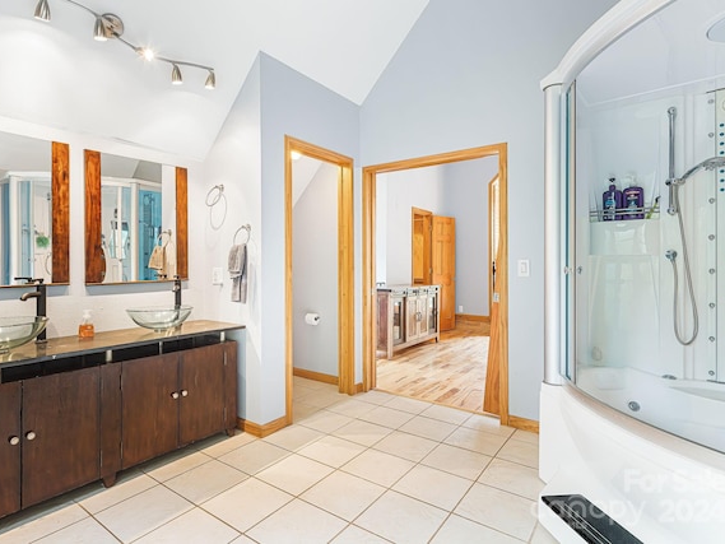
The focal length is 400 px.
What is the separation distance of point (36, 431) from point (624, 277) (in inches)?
130

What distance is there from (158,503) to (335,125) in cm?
295

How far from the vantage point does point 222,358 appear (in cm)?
269

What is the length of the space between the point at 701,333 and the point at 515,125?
1.75 metres

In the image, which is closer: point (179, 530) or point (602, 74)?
point (179, 530)

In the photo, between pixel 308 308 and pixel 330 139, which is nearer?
pixel 330 139

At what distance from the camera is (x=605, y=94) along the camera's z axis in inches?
94.5

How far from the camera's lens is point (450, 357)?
518 centimetres

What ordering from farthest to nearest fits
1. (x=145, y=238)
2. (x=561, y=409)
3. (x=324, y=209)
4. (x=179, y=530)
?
(x=324, y=209)
(x=145, y=238)
(x=561, y=409)
(x=179, y=530)

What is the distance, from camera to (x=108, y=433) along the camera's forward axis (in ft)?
6.83

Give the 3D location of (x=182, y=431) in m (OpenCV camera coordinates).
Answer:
(-1.12, 0.99, 2.44)

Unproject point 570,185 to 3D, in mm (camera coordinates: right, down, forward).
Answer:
(1172, -491, 2308)

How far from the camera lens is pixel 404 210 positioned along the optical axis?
633 centimetres

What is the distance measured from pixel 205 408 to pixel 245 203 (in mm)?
1423

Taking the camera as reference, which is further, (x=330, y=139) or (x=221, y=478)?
(x=330, y=139)

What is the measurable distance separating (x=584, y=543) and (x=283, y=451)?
1.67 meters

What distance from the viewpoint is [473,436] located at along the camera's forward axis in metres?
2.81

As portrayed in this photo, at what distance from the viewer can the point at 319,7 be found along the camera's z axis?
281 cm

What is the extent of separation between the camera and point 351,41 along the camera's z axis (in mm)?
3192

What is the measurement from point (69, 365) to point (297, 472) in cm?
136

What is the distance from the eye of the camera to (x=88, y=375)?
78.9 inches

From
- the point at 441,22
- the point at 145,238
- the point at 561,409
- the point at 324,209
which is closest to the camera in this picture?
the point at 561,409

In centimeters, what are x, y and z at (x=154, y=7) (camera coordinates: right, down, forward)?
(-118, -150, 222)
